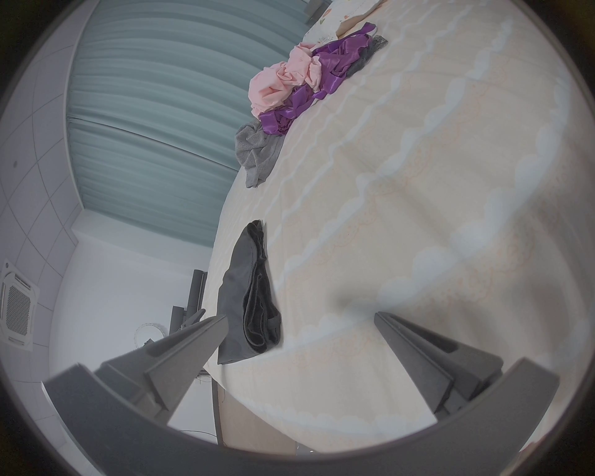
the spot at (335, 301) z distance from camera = 11.8 centimeters
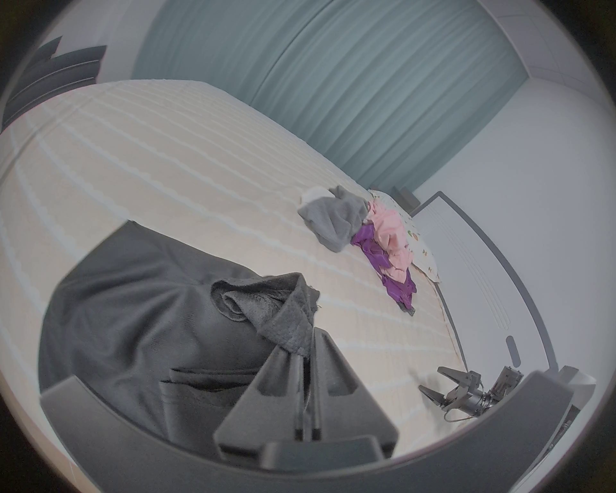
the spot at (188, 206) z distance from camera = 21.9 centimeters
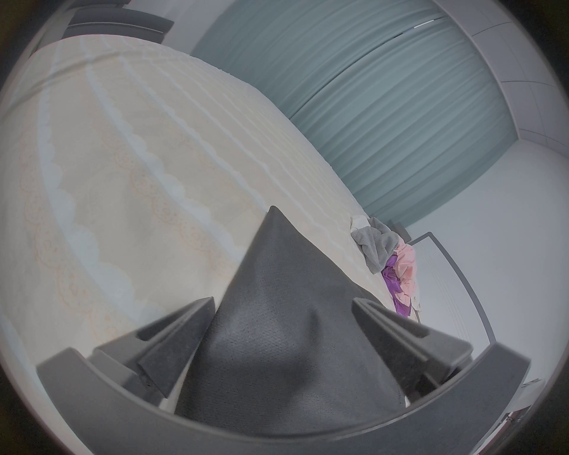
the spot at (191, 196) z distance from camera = 11.3 centimeters
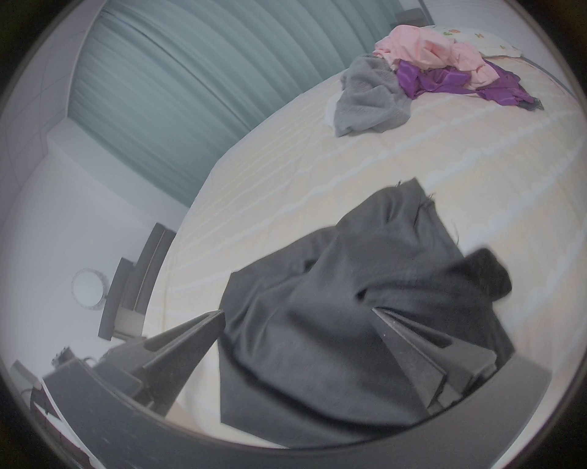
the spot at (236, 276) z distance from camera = 23.7 centimeters
